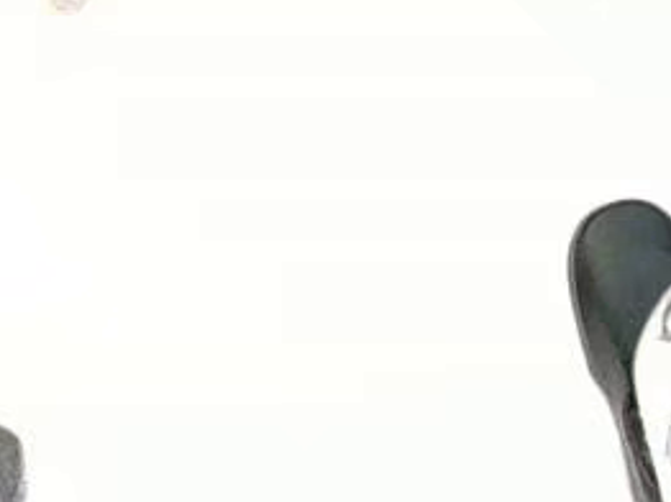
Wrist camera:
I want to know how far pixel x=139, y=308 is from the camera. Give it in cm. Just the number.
65.7
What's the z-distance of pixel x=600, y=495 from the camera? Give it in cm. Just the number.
62.0
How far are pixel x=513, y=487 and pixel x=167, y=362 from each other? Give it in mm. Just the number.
227
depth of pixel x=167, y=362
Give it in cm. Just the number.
65.5
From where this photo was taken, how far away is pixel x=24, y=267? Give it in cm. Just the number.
66.9
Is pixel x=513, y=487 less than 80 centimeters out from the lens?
Yes.
